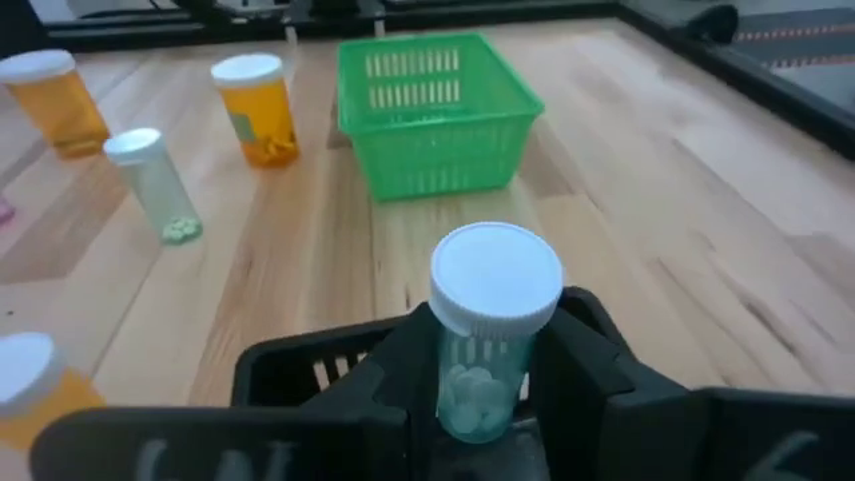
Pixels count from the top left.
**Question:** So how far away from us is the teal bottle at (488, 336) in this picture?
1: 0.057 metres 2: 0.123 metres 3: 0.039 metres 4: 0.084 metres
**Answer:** 4: 0.084 metres

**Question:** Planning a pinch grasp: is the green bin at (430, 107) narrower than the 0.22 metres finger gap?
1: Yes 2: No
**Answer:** 1: Yes

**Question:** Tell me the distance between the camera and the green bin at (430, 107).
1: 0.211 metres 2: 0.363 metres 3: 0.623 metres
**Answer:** 2: 0.363 metres

